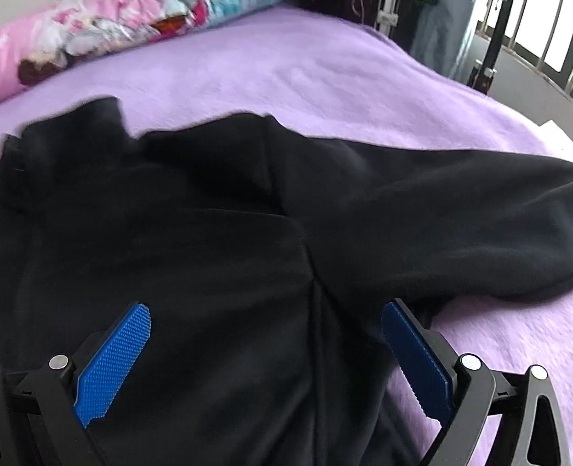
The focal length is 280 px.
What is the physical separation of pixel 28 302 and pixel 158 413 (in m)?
0.140

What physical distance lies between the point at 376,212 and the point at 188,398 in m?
0.197

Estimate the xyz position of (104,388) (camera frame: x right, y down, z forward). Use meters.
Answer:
(-0.056, 0.050, 0.067)

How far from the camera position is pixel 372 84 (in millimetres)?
368

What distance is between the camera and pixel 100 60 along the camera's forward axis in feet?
1.574

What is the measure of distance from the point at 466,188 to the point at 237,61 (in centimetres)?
42.2

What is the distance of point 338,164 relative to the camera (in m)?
0.258

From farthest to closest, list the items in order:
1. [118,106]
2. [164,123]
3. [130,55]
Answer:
[130,55], [164,123], [118,106]

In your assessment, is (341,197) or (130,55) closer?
(341,197)

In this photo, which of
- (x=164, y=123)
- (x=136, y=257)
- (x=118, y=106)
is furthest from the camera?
(x=164, y=123)

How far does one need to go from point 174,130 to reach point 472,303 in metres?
0.313

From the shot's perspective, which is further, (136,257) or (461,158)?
(461,158)

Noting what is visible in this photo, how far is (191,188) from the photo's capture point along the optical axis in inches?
9.25

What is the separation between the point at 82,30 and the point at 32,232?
0.571 meters

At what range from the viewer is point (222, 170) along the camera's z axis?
23.5cm

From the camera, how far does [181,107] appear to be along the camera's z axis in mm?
348

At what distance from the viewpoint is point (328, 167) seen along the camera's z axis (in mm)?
251

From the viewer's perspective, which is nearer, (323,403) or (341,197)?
(323,403)

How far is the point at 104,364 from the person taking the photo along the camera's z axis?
0.070 m

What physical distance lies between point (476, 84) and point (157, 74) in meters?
0.736

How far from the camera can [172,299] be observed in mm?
181

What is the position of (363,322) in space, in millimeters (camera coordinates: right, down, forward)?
(54, 62, 188)

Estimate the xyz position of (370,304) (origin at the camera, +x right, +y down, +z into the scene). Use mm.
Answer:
(60, 50, 191)
